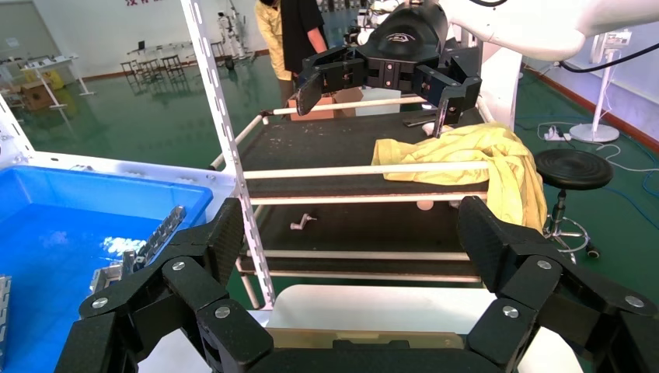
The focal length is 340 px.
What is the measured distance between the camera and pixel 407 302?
77.4 centimetres

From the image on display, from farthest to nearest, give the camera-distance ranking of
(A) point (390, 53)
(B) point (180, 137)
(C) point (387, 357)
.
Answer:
1. (B) point (180, 137)
2. (A) point (390, 53)
3. (C) point (387, 357)

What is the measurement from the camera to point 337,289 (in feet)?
2.652

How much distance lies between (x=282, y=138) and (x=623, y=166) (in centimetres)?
255.8

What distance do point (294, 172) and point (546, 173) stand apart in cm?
113.8

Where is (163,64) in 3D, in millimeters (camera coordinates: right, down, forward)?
(-2708, -2042, 5452)

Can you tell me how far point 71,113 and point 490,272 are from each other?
5.674 meters

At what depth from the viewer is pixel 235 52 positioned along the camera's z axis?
5594 millimetres

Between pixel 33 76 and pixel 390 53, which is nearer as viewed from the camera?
pixel 390 53

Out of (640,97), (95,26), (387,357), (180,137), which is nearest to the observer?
(387,357)

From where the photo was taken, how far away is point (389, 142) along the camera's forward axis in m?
1.376

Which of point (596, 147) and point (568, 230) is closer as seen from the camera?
point (568, 230)

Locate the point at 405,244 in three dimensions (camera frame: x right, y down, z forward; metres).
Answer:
(0.309, 0.223, 1.400)

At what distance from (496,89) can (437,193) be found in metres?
1.555

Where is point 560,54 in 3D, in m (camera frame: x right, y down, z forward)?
(0.386, -0.228, 0.561)

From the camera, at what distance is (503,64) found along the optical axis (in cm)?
218.6

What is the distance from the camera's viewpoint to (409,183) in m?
1.160

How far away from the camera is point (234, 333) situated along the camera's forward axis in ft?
0.259

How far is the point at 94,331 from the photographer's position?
0.081 m

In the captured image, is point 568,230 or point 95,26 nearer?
point 568,230

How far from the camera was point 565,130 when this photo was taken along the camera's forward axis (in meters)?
2.977

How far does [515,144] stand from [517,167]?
0.419 ft

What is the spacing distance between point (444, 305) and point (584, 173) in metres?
1.184
